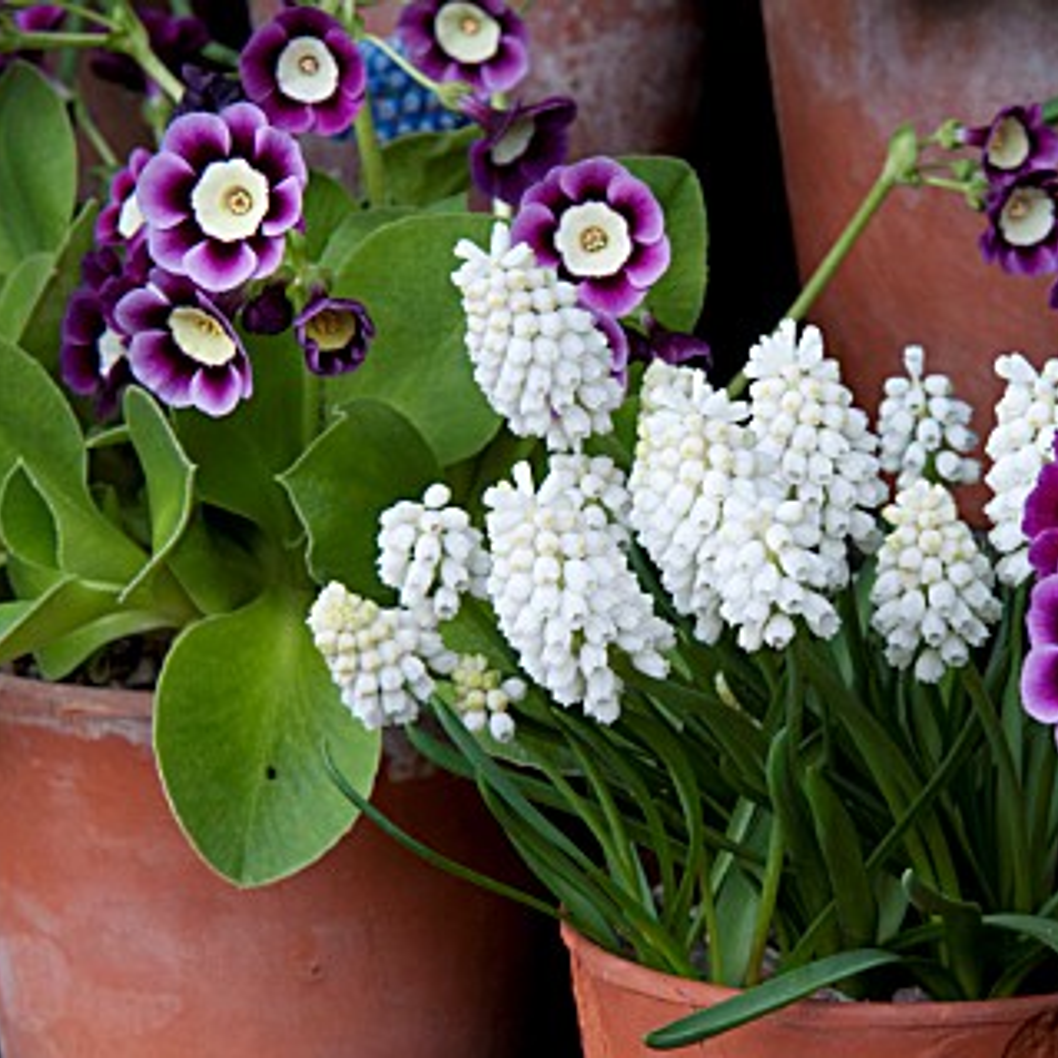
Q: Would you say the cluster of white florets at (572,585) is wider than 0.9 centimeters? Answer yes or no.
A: Yes
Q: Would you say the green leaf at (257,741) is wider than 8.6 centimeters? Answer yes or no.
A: No
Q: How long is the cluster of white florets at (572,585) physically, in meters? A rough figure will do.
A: Looks like 0.04 meters.
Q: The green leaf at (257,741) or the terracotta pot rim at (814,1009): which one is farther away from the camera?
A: Farther: the green leaf
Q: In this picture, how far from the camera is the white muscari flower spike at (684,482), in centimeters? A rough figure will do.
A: I'd say 64 centimeters.
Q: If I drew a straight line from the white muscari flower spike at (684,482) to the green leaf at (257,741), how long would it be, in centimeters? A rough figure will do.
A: roughly 17 centimeters
